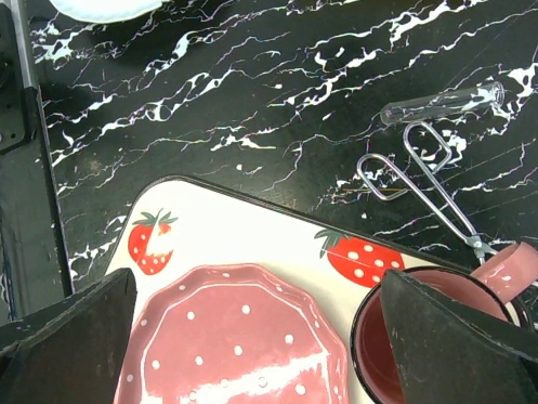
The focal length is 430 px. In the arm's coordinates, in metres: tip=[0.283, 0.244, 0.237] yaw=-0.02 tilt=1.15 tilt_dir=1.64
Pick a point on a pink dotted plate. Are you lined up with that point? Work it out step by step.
Pink dotted plate: at (232, 389)
Going straight down, the gripper lands at: (309, 312)
Error right in the picture: about -0.067 m
Error up in the picture: about -0.060 m
Picture right, in the arm's axes = (cos(yaw), sin(yaw)) = (cos(-0.02), sin(-0.02)) = (1.000, -0.020)
Picture up, in the arm's axes = (-sin(yaw), cos(yaw)) = (0.020, 1.000)
Move = error right * picture right + error up * picture up = -0.067 * (1.000, -0.020) + (-0.060) * (0.020, 1.000) = (-0.068, -0.059) m
New position = tip + move = (0.283, 0.244) + (-0.068, -0.059) = (0.215, 0.185) m
Length of the move = sqrt((-0.068)^2 + (-0.059)^2) = 0.090 m
Lined up (within 0.02 m)? 0.090 >= 0.02, so no
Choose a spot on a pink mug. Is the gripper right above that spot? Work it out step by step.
Pink mug: at (494, 284)
Going straight down, the gripper lands at: (309, 312)
Error right in the picture: about 0.112 m
Error up in the picture: about 0.008 m
Picture right, in the arm's axes = (cos(yaw), sin(yaw)) = (cos(-0.02), sin(-0.02)) = (1.000, -0.020)
Picture up, in the arm's axes = (-sin(yaw), cos(yaw)) = (0.020, 1.000)
Move = error right * picture right + error up * picture up = 0.112 * (1.000, -0.020) + 0.008 * (0.020, 1.000) = (0.112, 0.006) m
New position = tip + move = (0.283, 0.244) + (0.112, 0.006) = (0.395, 0.250) m
Length of the move = sqrt(0.112^2 + 0.006^2) = 0.112 m
Lined up (within 0.02 m)? 0.112 >= 0.02, so no
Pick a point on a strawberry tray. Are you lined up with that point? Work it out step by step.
Strawberry tray: at (194, 223)
Going straight down, the gripper lands at: (309, 312)
Error right in the picture: about -0.107 m
Error up in the picture: about 0.085 m
Picture right, in the arm's axes = (cos(yaw), sin(yaw)) = (cos(-0.02), sin(-0.02)) = (1.000, -0.020)
Picture up, in the arm's axes = (-sin(yaw), cos(yaw)) = (0.020, 1.000)
Move = error right * picture right + error up * picture up = -0.107 * (1.000, -0.020) + 0.085 * (0.020, 1.000) = (-0.105, 0.087) m
New position = tip + move = (0.283, 0.244) + (-0.105, 0.087) = (0.178, 0.331) m
Length of the move = sqrt((-0.105)^2 + 0.087^2) = 0.136 m
Lined up (within 0.02 m)? 0.136 >= 0.02, so no
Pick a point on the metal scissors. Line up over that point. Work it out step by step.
Metal scissors: at (470, 235)
Going straight down, the gripper lands at: (309, 312)
Error right in the picture: about 0.135 m
Error up in the picture: about 0.062 m
Picture right, in the arm's axes = (cos(yaw), sin(yaw)) = (cos(-0.02), sin(-0.02)) = (1.000, -0.020)
Picture up, in the arm's axes = (-sin(yaw), cos(yaw)) = (0.020, 1.000)
Move = error right * picture right + error up * picture up = 0.135 * (1.000, -0.020) + 0.062 * (0.020, 1.000) = (0.136, 0.059) m
New position = tip + move = (0.283, 0.244) + (0.136, 0.059) = (0.419, 0.303) m
Length of the move = sqrt(0.136^2 + 0.059^2) = 0.148 m
Already lined up (within 0.02 m)? 0.148 >= 0.02, so no
